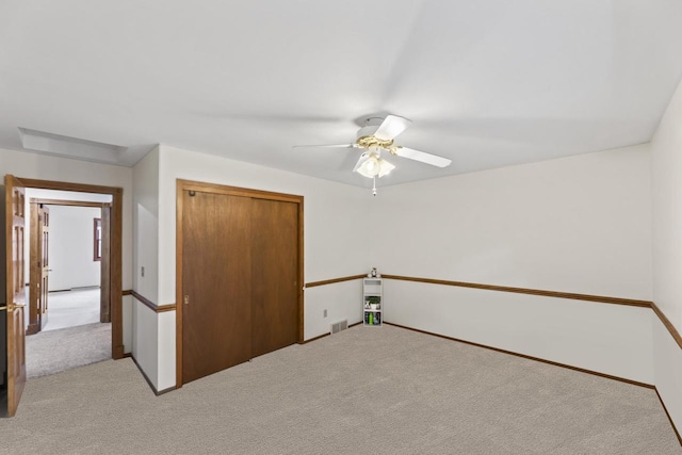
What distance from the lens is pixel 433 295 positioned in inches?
179

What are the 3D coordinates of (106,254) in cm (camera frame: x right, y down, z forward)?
(-365, 41, 481)

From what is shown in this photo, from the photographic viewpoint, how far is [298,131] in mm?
2576

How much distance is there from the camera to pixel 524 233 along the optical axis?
372cm

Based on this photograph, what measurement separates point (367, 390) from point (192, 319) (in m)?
1.86

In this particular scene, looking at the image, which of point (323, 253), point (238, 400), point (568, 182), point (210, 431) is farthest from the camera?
point (323, 253)

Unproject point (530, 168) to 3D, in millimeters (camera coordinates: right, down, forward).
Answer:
(2258, -700, 3695)

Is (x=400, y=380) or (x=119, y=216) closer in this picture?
(x=400, y=380)

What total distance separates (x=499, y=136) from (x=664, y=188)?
49.6 inches

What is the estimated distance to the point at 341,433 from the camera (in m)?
2.27

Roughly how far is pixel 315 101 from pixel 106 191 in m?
3.11

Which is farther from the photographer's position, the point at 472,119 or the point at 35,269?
the point at 35,269

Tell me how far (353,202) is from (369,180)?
54 cm

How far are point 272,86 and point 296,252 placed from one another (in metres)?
2.67

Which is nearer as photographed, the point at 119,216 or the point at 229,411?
the point at 229,411

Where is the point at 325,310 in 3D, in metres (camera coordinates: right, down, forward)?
(-0.23, 1.23, 4.57)

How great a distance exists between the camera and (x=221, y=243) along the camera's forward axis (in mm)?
3365

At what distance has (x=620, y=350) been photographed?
10.1ft

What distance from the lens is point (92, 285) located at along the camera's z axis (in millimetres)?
8703

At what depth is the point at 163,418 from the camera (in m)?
2.44

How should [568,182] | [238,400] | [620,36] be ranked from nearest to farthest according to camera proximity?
1. [620,36]
2. [238,400]
3. [568,182]

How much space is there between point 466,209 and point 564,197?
112 centimetres

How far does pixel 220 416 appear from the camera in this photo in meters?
2.47
